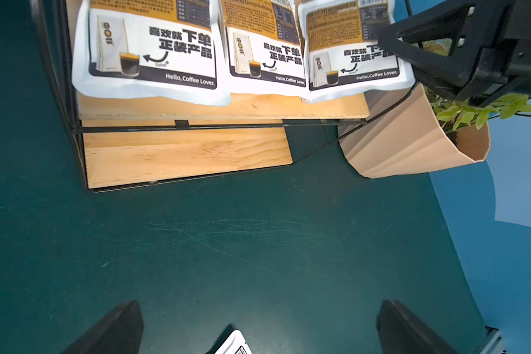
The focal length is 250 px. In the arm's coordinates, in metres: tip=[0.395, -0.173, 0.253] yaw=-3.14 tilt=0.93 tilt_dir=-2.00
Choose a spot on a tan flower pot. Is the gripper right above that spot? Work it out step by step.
Tan flower pot: pixel (403, 144)
Going straight down, the gripper lands at: (160, 265)
Offset right in the picture ≈ 0.308 m
Offset up in the picture ≈ 0.155 m
Picture right, in the arm's axes = (cos(yaw), sin(yaw)) = (cos(-3.14), sin(-3.14)) = (-1.000, -0.002)
Picture up, in the arm's axes = (-sin(yaw), cos(yaw)) = (0.002, -1.000)
Move = offset right * picture right + offset up * picture up = 0.308 * (-1.000, -0.002) + 0.155 * (0.002, -1.000) = (-0.308, -0.156) m
New position = tip + move = (0.395, -0.173) + (-0.308, -0.156) = (0.087, -0.329) m
Distance to move = sqrt((-0.308)^2 + (-0.156)^2) = 0.345 m
Lined up (within 0.02 m)? 0.345 >= 0.02, so no
